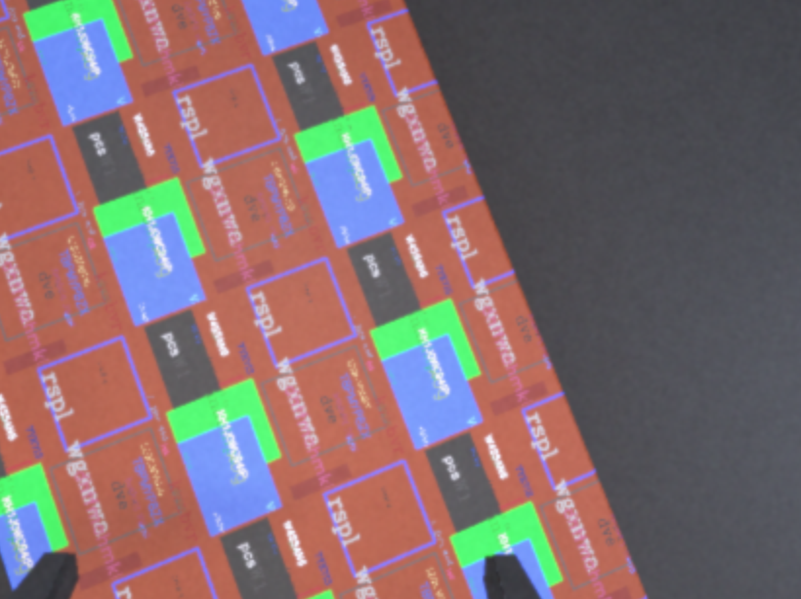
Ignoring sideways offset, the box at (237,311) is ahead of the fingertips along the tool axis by four centimetres.
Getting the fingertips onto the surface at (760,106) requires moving sixteen centimetres right, six centimetres up and fourteen centimetres forward.
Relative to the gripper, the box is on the left.
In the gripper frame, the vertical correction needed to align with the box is three centimetres up.
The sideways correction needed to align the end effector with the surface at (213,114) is two centimetres left.
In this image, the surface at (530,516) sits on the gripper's right.
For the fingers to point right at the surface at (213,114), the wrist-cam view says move up.
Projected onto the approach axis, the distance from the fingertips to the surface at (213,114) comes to six centimetres.
